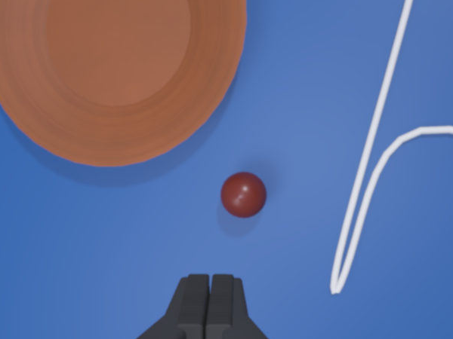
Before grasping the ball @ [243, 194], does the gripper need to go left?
No

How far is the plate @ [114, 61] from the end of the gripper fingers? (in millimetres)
Around 198 millimetres to the plate @ [114, 61].

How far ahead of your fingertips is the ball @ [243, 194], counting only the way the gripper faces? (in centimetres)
11.2 centimetres in the pointing direction.

